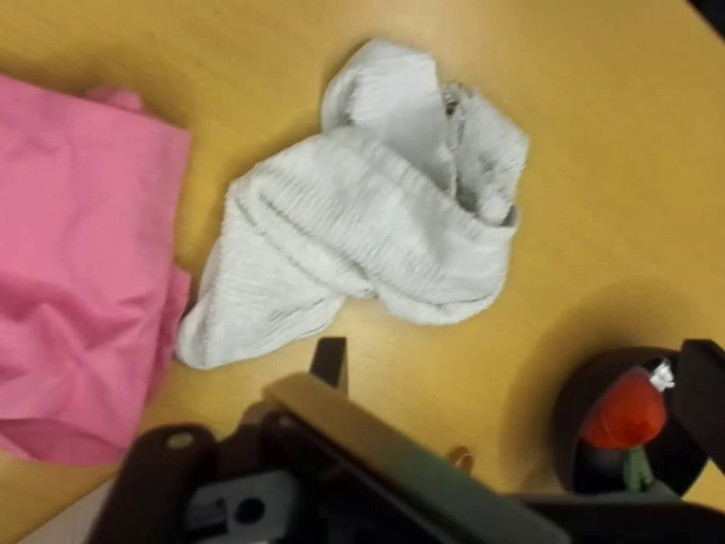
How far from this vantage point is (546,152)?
1.550 ft

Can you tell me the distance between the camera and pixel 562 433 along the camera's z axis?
0.53 metres

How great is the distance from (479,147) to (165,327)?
23.9 cm

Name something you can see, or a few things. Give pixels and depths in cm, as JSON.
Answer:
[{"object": "white cloth", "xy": [370, 220], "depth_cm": 38.3}, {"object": "pink cloth", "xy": [19, 229], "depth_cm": 36.1}]

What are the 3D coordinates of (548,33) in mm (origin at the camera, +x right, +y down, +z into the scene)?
(137, -175, 445)

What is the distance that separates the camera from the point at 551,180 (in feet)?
1.58

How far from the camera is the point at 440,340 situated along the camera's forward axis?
49.0 centimetres

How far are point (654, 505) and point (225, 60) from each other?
358mm

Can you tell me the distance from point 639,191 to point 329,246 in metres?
0.28

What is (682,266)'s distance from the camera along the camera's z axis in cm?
55.4

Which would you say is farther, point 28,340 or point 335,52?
point 335,52

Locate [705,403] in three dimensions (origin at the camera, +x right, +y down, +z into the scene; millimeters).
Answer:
(82, 32, 143)

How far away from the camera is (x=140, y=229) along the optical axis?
14.38 inches

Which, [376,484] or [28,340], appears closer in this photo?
[376,484]

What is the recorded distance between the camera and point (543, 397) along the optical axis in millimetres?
545

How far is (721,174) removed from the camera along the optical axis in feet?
1.76

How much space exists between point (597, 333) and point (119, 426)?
1.297ft
